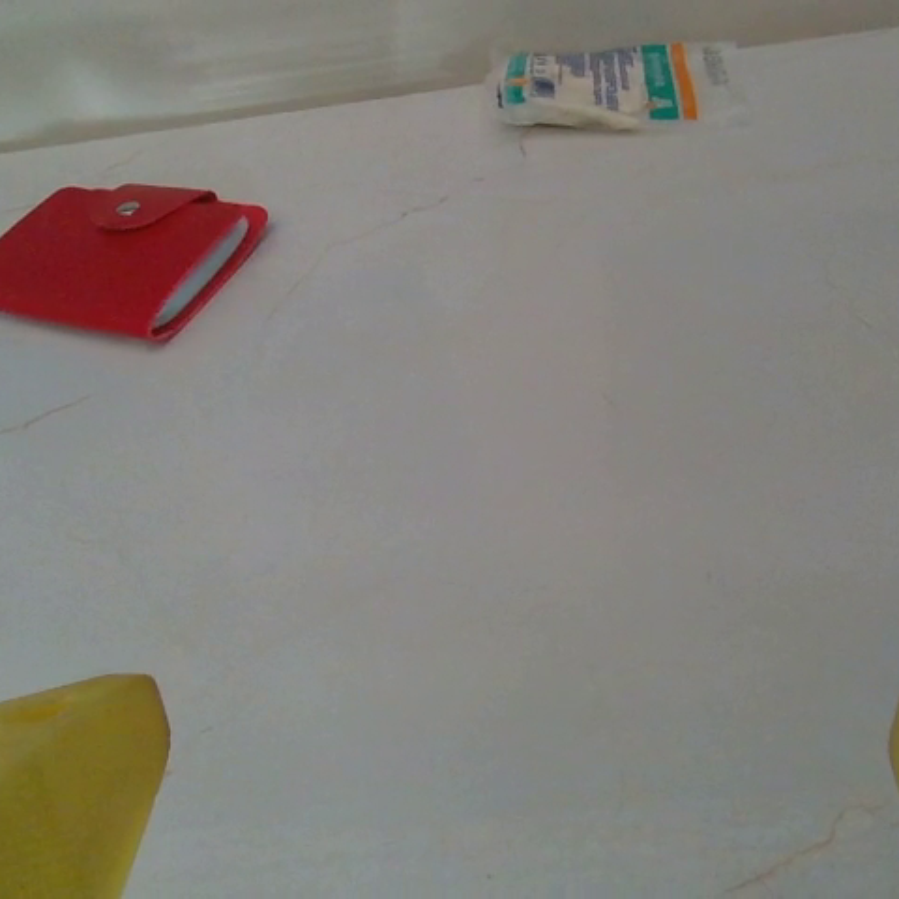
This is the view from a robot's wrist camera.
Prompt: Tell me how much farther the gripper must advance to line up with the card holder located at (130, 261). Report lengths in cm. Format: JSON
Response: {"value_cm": 22.5}

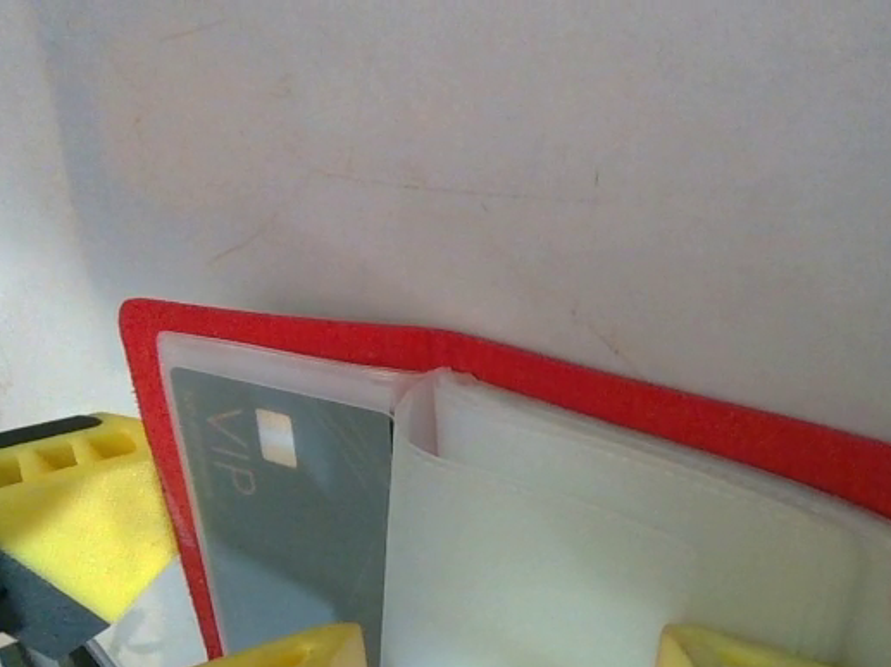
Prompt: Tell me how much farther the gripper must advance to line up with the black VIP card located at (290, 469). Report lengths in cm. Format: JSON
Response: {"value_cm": 4.1}

